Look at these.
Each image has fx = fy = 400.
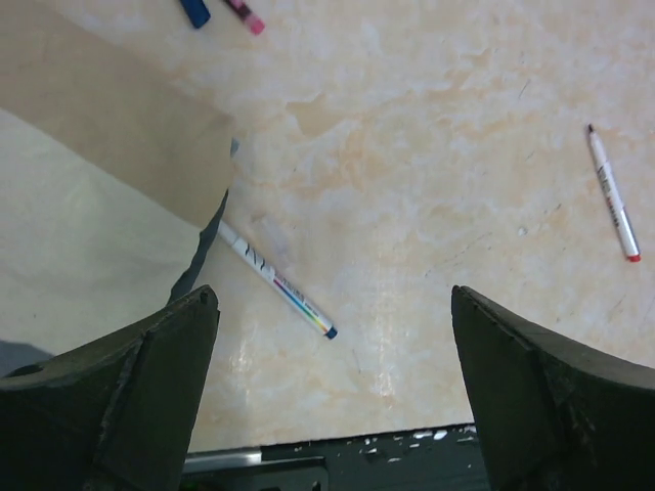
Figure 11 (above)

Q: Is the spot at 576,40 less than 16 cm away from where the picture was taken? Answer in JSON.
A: {"estimate": false}
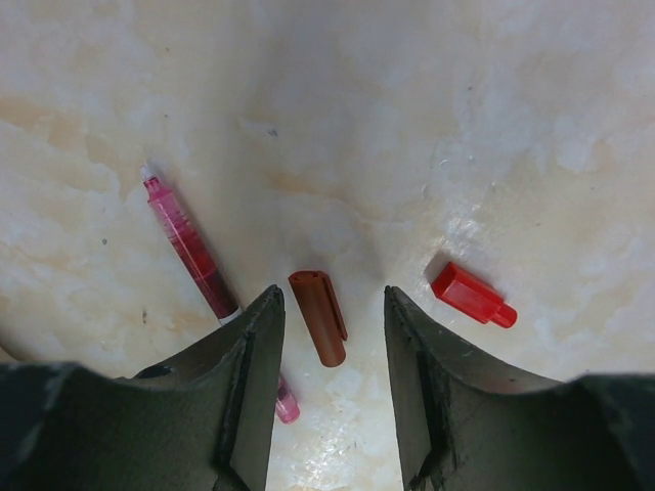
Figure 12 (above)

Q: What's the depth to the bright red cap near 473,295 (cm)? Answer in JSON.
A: {"estimate_cm": 14.9}
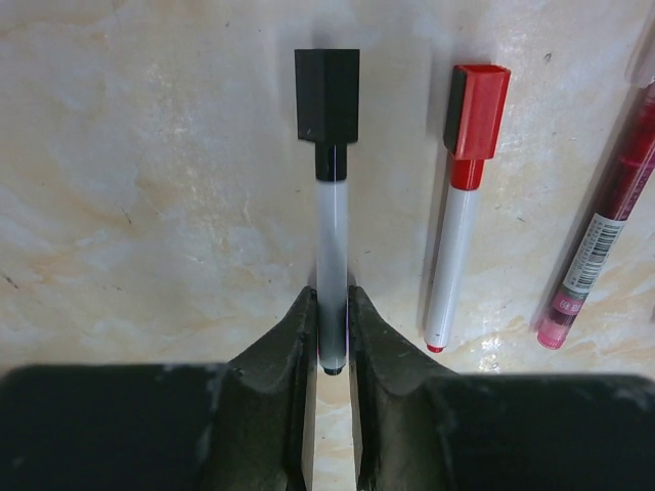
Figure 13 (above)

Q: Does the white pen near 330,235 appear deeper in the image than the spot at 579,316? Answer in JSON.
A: {"estimate": false}
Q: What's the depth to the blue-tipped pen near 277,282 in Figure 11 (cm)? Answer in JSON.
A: {"estimate_cm": 28.7}
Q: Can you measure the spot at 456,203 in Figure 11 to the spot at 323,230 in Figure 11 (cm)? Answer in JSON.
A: {"estimate_cm": 11.3}
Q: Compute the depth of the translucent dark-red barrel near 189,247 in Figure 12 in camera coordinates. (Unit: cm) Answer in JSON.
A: {"estimate_cm": 14.4}
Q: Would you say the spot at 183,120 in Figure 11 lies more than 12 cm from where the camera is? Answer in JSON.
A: {"estimate": true}
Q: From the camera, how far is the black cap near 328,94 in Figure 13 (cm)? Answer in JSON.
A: {"estimate_cm": 9.2}
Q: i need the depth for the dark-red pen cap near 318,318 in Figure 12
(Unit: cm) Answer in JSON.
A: {"estimate_cm": 15.3}
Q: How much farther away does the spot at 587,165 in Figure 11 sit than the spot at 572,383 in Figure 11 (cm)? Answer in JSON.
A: {"estimate_cm": 28.3}
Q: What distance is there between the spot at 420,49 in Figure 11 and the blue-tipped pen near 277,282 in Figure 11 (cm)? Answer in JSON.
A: {"estimate_cm": 20.9}
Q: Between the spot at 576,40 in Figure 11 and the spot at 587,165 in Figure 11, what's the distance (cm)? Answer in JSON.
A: {"estimate_cm": 10.9}
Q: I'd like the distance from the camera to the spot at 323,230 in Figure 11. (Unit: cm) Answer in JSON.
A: {"estimate_cm": 29.6}
